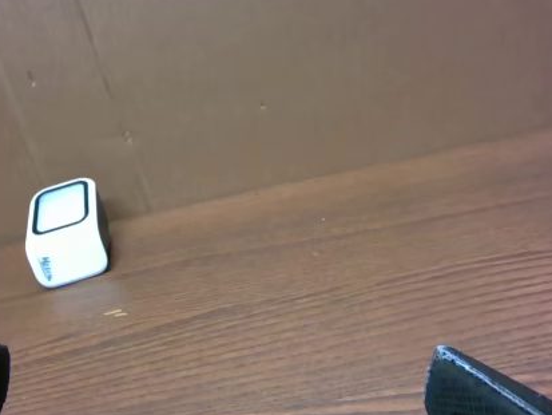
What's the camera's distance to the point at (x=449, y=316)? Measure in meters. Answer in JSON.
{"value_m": 0.355}
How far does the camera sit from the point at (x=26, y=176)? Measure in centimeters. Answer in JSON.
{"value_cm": 60.5}
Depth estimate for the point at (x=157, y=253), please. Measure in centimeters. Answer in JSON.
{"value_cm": 52.7}
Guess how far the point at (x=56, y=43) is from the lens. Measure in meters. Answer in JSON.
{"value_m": 0.534}
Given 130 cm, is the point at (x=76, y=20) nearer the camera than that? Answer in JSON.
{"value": true}
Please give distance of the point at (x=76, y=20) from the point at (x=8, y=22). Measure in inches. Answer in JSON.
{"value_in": 3.6}
